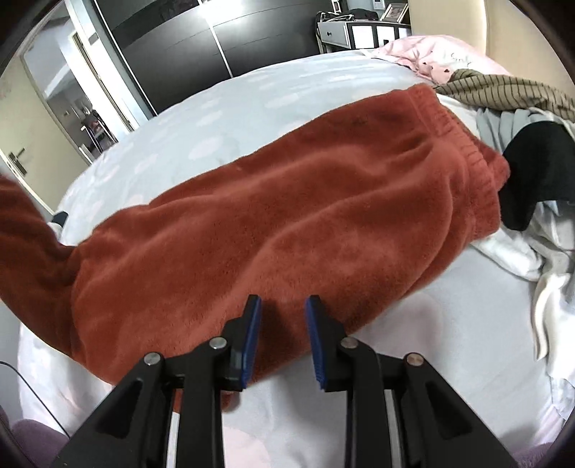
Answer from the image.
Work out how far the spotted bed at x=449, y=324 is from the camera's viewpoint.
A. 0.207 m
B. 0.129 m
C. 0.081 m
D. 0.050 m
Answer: B. 0.129 m
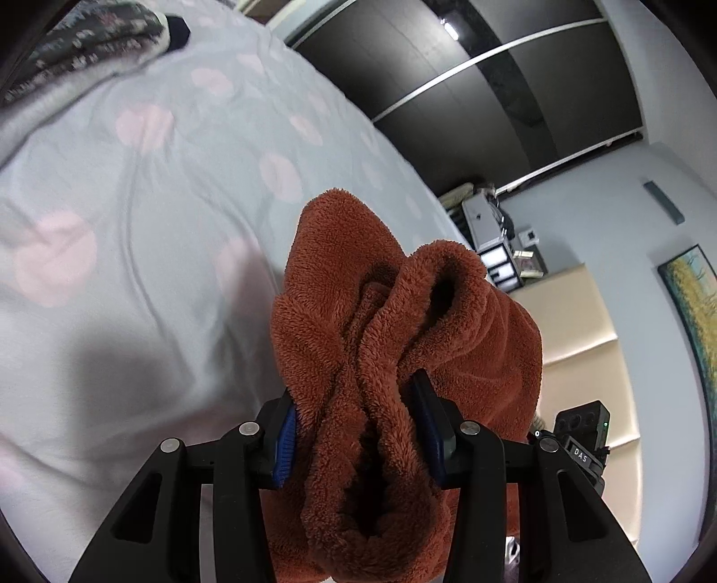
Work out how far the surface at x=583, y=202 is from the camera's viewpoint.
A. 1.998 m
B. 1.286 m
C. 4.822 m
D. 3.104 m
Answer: B. 1.286 m
